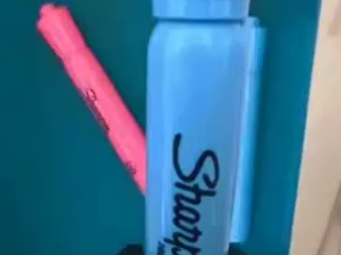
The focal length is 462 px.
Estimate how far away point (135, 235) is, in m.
0.283
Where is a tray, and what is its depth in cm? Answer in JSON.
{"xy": [10, 200], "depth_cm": 28.1}
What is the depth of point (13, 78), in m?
0.263
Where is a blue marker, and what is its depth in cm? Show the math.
Location: (195, 144)
Endpoints: (147, 184), (241, 186)
Apparent span = √((241 − 147)² + (186 − 184)²) = 94 px
Physical span ≈ 1.7 cm
Distance = focal length × physical span ÷ apparent span = 462 × 1.7 ÷ 94 = 8.4 cm
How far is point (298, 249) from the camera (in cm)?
27.9
